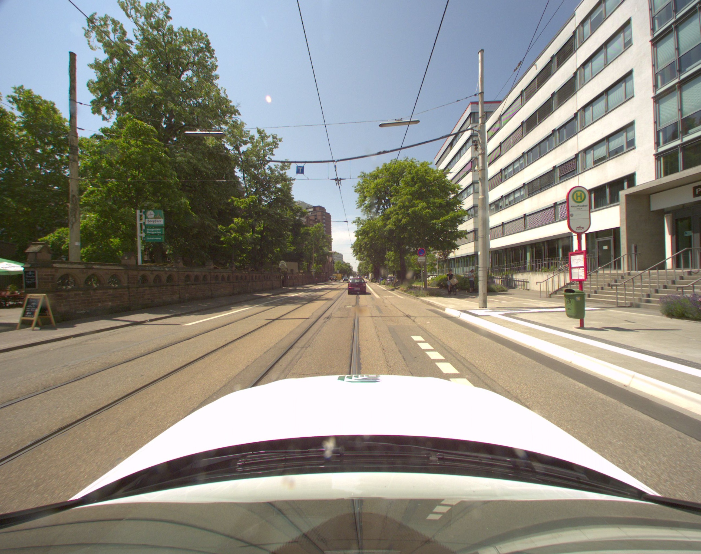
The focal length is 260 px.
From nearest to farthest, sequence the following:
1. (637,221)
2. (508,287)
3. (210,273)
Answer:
(637,221)
(210,273)
(508,287)

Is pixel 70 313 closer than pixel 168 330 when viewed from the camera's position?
No

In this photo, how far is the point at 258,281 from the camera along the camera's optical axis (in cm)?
2918

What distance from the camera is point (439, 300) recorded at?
48.3ft

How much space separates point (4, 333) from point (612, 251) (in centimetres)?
2952

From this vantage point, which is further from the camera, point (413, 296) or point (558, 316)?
point (413, 296)

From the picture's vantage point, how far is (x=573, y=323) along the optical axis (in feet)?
23.1

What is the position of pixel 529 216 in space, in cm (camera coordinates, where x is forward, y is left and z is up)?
(2575, -1711, 570)

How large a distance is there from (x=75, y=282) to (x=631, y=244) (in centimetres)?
2604

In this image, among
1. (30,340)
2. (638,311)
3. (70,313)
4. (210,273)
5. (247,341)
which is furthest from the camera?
(210,273)

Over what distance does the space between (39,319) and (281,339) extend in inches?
373

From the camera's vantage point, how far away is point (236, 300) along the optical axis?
19.3 metres

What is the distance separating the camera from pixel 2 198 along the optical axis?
24.9 meters

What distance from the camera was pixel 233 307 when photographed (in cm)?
1521

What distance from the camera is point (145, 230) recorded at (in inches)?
558

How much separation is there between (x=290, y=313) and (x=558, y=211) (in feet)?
77.8

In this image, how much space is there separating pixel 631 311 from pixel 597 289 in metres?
3.82

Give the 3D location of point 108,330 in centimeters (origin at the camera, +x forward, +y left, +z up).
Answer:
(880, 828, -184)

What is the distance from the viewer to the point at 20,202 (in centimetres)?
2533

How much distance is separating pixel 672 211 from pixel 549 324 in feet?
40.6

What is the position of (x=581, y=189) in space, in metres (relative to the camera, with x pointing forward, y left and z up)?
(6.66, -5.73, 2.15)

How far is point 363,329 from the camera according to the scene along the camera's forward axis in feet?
25.0
